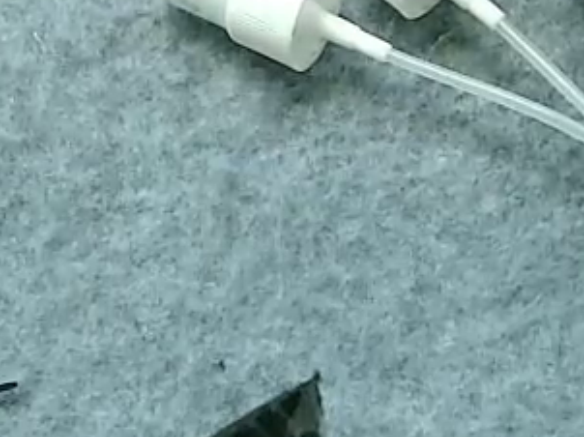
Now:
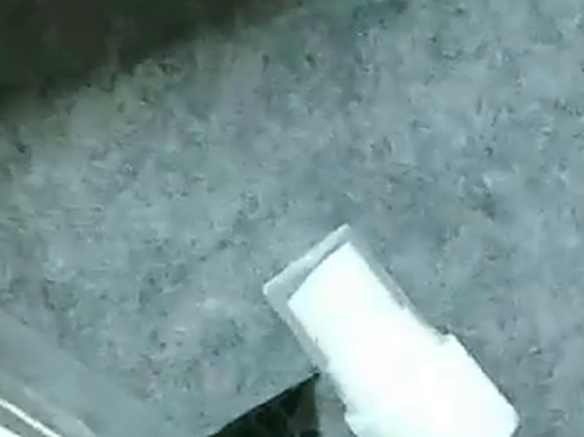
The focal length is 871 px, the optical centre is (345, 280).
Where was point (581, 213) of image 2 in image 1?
out of view
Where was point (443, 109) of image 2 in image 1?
out of view
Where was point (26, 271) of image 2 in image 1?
out of view
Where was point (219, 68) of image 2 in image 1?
out of view
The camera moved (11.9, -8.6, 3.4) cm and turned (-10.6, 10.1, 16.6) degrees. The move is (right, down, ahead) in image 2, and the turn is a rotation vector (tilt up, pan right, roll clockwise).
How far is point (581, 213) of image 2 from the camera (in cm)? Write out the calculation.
In image 1: out of view, so can't triangulate
Depth by eye ≈ 14.5 cm
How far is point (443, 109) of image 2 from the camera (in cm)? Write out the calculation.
In image 1: out of view, so can't triangulate
Depth by eye ≈ 14.2 cm
